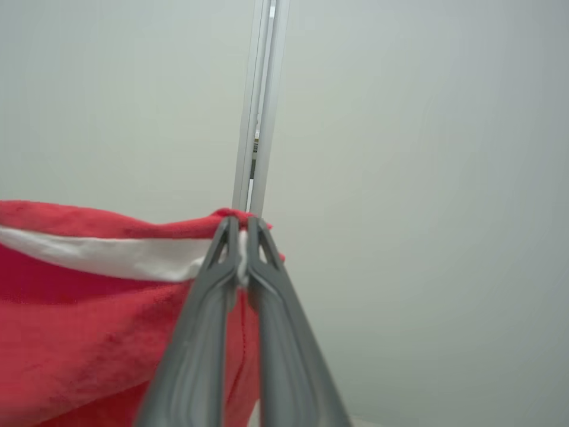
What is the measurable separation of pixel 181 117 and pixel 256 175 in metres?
0.243

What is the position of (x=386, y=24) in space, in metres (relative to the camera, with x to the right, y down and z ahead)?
(0.222, -0.417, 0.655)

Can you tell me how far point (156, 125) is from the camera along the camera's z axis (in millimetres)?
706

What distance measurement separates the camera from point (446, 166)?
67.0 cm

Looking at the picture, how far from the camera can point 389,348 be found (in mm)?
715

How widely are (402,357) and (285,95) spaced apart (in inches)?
26.52

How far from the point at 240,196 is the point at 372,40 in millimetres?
458

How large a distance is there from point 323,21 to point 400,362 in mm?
810

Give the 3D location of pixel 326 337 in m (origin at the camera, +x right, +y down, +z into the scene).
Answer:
(0.101, 0.300, 0.725)

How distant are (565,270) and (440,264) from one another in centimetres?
25.3

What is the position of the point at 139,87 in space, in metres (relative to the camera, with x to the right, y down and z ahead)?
(-0.372, -0.326, 0.699)

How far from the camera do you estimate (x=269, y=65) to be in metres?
0.684

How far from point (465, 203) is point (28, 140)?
1134 mm

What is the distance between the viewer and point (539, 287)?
674 millimetres

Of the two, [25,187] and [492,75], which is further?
[25,187]

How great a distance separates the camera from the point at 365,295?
0.710 meters

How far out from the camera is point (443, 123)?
2.173ft

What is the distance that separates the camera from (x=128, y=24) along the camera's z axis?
68.2cm

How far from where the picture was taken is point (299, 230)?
71.1 centimetres
